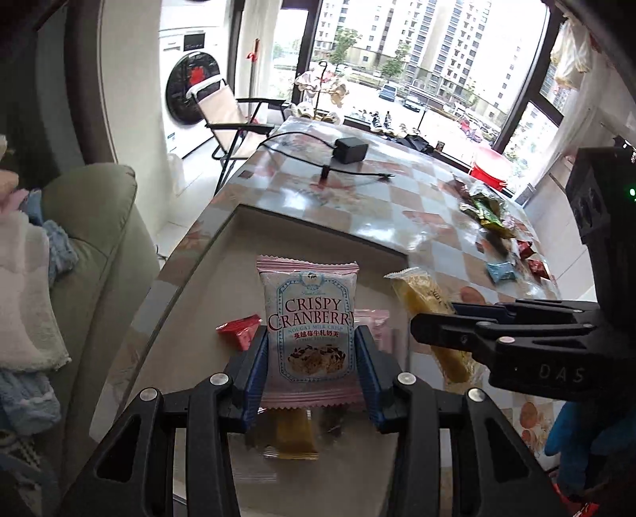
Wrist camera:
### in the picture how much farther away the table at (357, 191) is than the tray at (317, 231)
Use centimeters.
11.3 cm

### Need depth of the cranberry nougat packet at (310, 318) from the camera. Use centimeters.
11.4 cm

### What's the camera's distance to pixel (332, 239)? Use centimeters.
27.3 cm

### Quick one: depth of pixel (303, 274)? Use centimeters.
12.3 cm

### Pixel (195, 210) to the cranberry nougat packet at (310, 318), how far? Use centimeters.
116.6 cm

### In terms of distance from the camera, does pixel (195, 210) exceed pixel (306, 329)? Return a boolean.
true

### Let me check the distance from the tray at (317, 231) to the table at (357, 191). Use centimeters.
15.9 cm

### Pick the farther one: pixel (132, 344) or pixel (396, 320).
pixel (396, 320)

